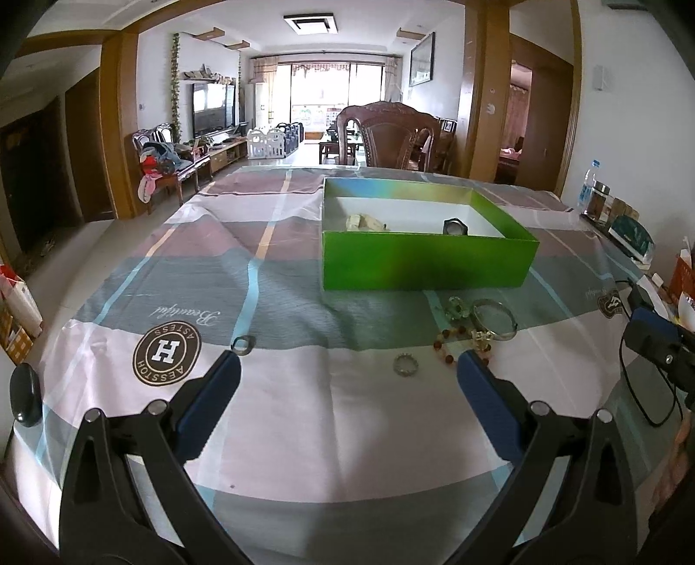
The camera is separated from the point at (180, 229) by 415 mm.
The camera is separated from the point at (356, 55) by 4329 mm.
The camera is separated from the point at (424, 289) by 308 mm.
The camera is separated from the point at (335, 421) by 176 mm.
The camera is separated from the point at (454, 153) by 2328 mm.
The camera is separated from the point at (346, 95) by 4859 mm.
